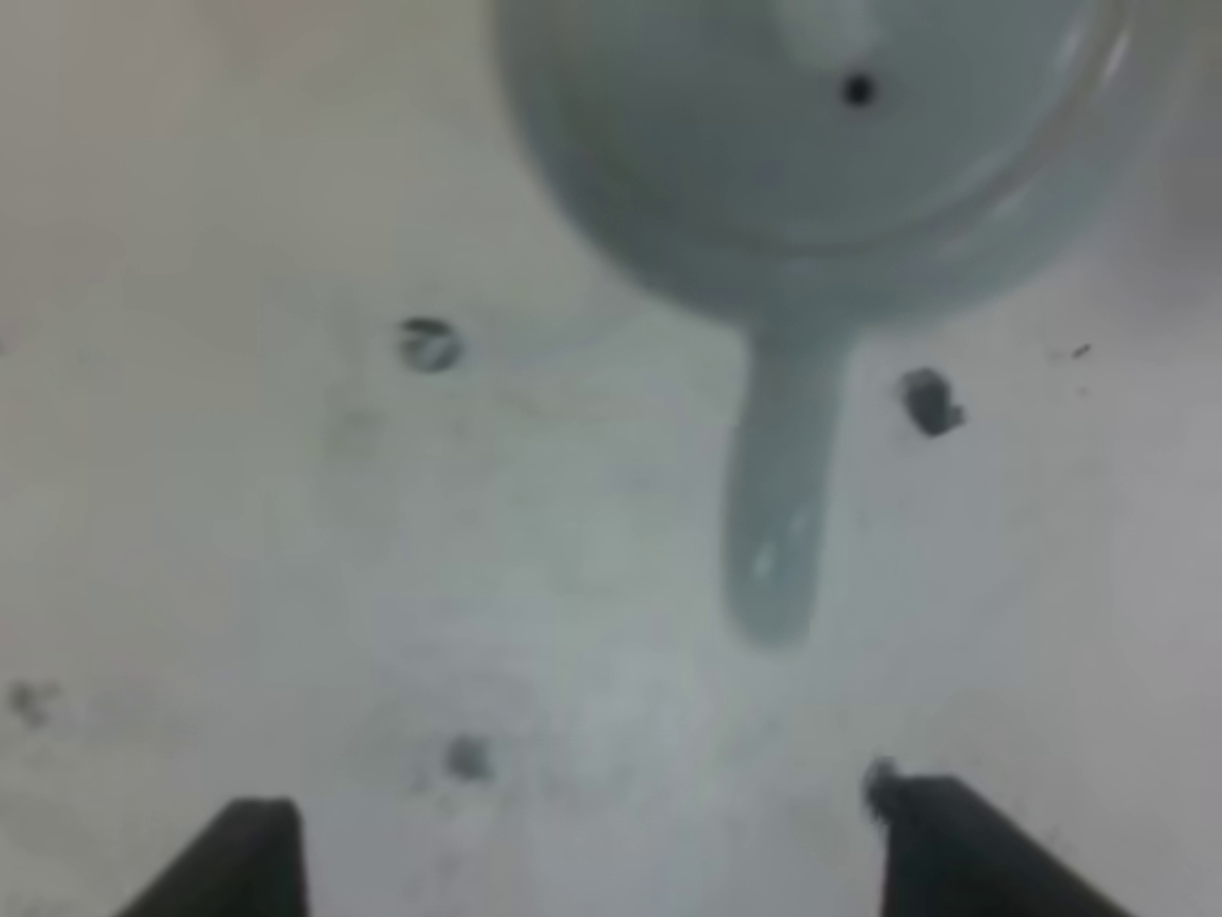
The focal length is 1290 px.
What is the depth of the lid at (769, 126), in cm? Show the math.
True size ≈ 6.6 cm
Opposite edges: (570, 126), (1059, 126)
Apparent size = 1059 − 570 = 489 px
Depth = focal length × true size / apparent size = 1290 × 6.6 / 489 = 17.4 cm
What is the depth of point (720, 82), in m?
0.181
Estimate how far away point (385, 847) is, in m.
0.234
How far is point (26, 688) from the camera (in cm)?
24.4
